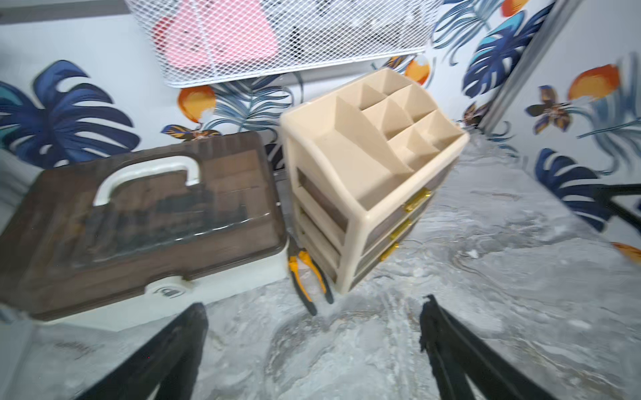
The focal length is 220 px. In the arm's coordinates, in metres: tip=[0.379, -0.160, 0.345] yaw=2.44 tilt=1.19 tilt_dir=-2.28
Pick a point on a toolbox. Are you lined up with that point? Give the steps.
Toolbox: pixel (139, 234)
Going straight down, the gripper lands at: (313, 376)
Offset right in the image ≈ -0.210 m
Offset up in the image ≈ 0.115 m
Image right, in the arm's axes = (cos(yaw), sin(yaw)) = (cos(2.44), sin(2.44)) = (-0.764, 0.645)
Image up, in the arm's axes = (-sin(yaw), cos(yaw)) = (-0.645, -0.764)
Move = offset right × image right + offset up × image up = -0.210 × (-0.764, 0.645) + 0.115 × (-0.645, -0.764) = (0.086, -0.223) m
Target = tip + move = (0.379, -0.160) + (0.086, -0.223) = (0.465, -0.383) m
Distance to move = √(0.086² + (-0.223)²) = 0.239 m
Lined up (within 0.02 m)? 0.239 ≥ 0.02, so no
